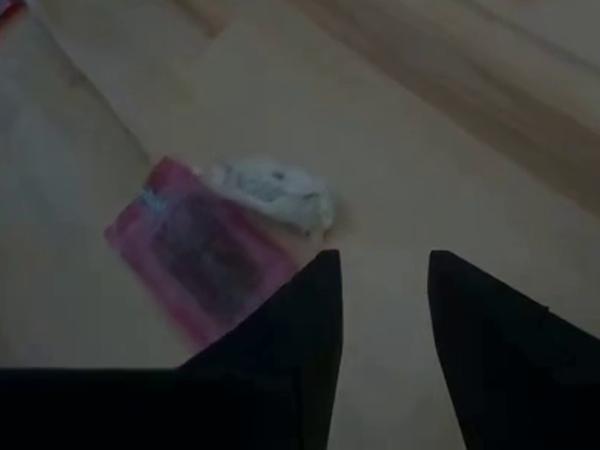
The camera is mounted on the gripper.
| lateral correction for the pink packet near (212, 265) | Left |
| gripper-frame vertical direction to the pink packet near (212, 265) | Down |
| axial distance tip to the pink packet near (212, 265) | 10 cm |
